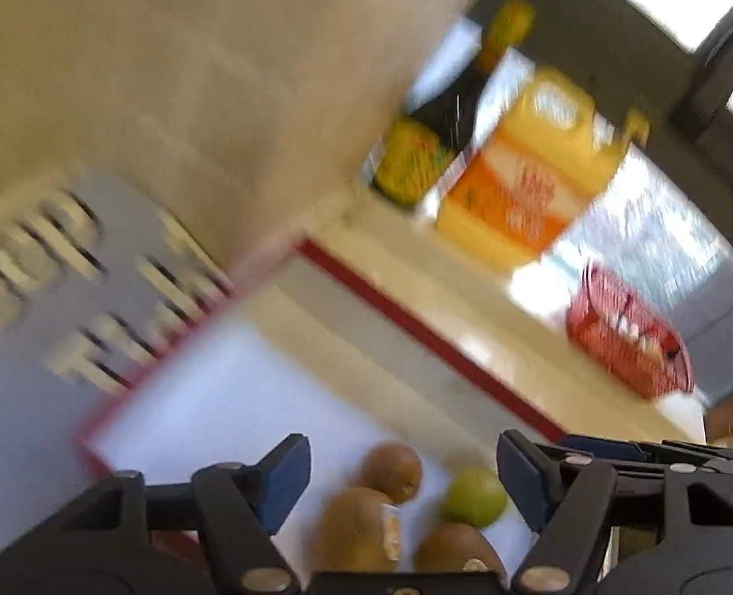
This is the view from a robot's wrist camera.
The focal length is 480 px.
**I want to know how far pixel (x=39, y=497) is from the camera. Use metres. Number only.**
0.20

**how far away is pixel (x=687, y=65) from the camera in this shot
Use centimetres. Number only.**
38

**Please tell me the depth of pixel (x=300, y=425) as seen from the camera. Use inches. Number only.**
13

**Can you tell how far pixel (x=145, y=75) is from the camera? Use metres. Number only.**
0.28

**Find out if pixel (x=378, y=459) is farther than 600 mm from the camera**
Nope

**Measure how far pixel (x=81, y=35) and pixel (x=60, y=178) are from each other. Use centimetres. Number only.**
12

